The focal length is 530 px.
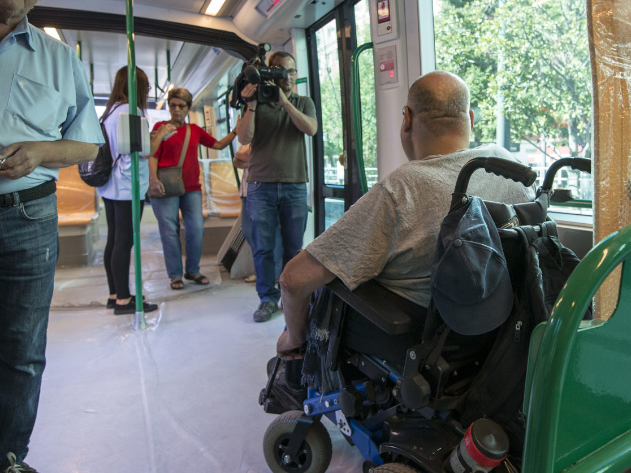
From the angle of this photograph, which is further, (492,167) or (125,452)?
(125,452)

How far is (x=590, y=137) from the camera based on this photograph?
1.92 meters

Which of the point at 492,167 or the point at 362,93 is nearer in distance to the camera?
the point at 492,167

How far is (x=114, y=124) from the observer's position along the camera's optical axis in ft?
11.5

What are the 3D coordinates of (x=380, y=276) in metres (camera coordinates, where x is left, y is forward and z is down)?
(-0.17, 1.29, 0.09)

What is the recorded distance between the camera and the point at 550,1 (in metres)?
2.06

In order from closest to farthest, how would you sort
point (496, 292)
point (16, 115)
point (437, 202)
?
point (496, 292) < point (437, 202) < point (16, 115)

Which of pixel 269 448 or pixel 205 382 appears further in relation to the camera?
pixel 205 382

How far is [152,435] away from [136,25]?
11.0 ft

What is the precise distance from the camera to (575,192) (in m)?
2.02

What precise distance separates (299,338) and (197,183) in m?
3.04

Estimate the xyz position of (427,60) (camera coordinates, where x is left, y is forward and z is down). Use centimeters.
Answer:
(-60, 268, -94)

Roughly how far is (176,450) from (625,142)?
5.74 feet

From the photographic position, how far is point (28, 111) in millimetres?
1555

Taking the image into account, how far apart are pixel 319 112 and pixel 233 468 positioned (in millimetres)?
3343

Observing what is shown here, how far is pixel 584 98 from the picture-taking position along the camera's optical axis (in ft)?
6.36

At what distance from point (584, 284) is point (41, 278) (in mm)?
1531

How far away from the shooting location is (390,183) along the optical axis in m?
1.22

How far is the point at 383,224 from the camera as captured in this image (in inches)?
48.1

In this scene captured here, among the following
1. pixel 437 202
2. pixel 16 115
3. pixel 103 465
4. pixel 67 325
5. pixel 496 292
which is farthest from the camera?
pixel 67 325

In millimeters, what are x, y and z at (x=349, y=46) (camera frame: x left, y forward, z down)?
(-260, 3780, -1397)

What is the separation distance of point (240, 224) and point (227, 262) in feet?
1.21

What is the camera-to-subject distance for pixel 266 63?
142 inches
